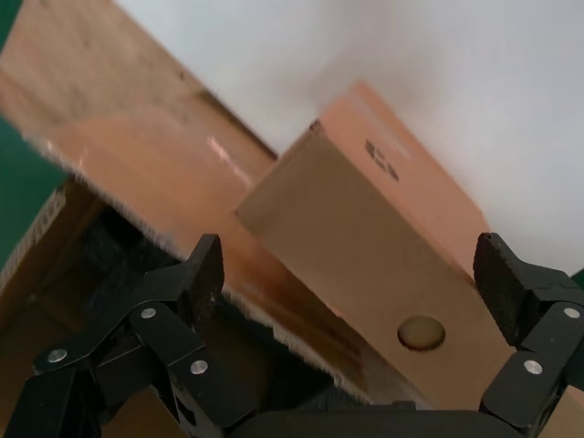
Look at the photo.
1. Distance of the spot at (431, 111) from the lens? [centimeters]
The distance from the camera to the spot at (431, 111) is 35.4cm.
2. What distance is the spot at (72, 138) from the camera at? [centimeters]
From where the picture was taken, the spot at (72, 138) is about 22.4cm away.
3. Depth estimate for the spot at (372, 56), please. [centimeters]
The spot at (372, 56) appears at a camera distance of 34.2cm.
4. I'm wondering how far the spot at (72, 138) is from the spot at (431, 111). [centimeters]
Straight-line distance, the spot at (431, 111) to the spot at (72, 138): 28.4cm.
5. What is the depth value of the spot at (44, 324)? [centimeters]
Measured from the camera, the spot at (44, 324) is 40.9cm away.
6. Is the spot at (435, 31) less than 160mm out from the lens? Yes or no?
No.
